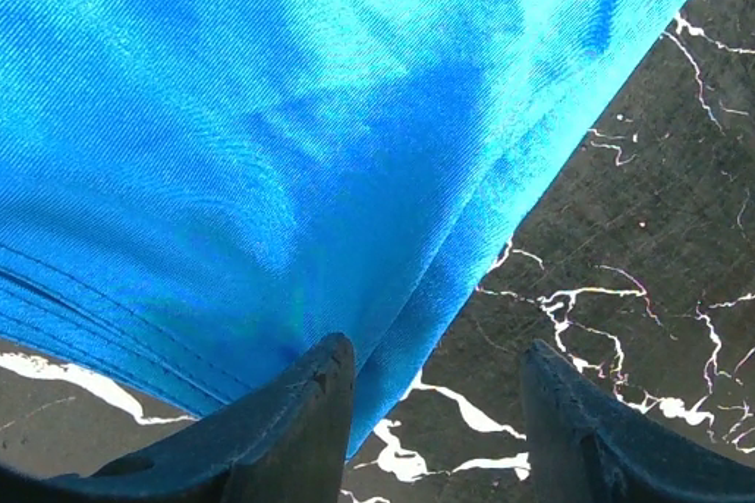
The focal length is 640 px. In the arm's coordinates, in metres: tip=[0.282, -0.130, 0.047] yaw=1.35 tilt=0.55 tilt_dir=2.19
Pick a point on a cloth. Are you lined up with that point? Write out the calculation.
Cloth: pixel (211, 126)
Spot straight below the gripper: (402, 301)
Gap right in the picture ≈ -0.041 m
Gap up in the picture ≈ 0.048 m
Picture right, in the arm's axes = (cos(yaw), sin(yaw)) = (cos(1.35), sin(1.35)) = (0.219, 0.976)
Picture up, in the arm's axes = (-sin(yaw), cos(yaw)) = (-0.976, 0.219)
Move = gap right × picture right + gap up × picture up = -0.041 × (0.219, 0.976) + 0.048 × (-0.976, 0.219) = (-0.056, -0.030) m
Target = tip + move = (0.282, -0.130) + (-0.056, -0.030) = (0.226, -0.160) m
Distance to move = √((-0.056)² + (-0.030)²) = 0.064 m
Lined up (within 0.02 m)? 0.064 ≥ 0.02, so no
